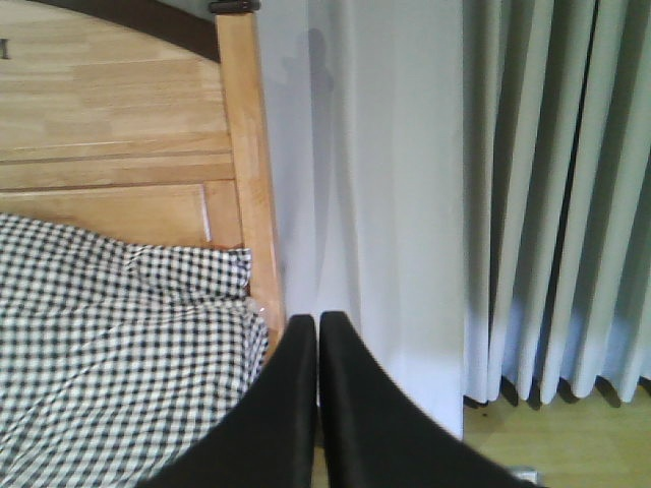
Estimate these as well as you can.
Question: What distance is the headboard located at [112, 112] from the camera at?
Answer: 92 cm.

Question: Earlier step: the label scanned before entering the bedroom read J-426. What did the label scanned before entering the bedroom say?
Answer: The label read J-426.

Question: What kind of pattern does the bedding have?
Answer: Black and white checks

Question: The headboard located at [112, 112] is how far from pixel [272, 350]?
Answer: About 54 cm apart.

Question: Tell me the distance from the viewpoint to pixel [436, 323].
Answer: Approximately 111 cm.

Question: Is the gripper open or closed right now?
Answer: The gripper looks closed, with its two dark fingers together.

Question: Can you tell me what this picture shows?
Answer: A dark gripper points into a room with a wooden-framed bed on the left and long pale curtains hanging down to the floor.

